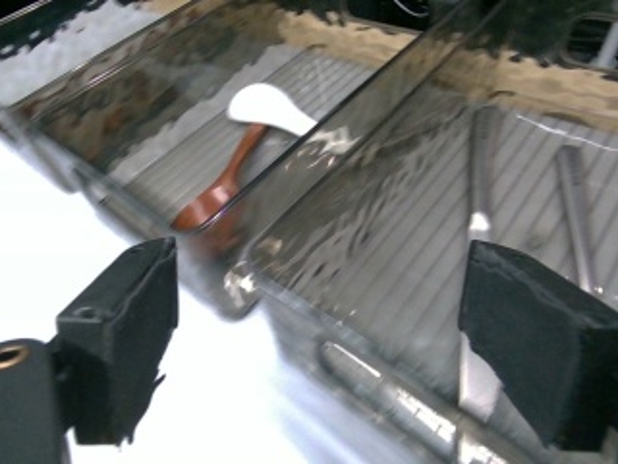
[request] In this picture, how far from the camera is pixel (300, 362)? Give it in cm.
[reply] approx. 19 cm
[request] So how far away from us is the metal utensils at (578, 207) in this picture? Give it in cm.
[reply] approx. 24 cm
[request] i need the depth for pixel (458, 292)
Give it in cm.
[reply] approx. 22 cm
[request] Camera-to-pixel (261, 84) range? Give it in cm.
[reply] approx. 34 cm
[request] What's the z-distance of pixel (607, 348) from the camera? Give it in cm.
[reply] approx. 7 cm
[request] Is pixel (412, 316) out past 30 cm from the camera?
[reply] no
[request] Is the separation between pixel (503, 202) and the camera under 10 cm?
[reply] no
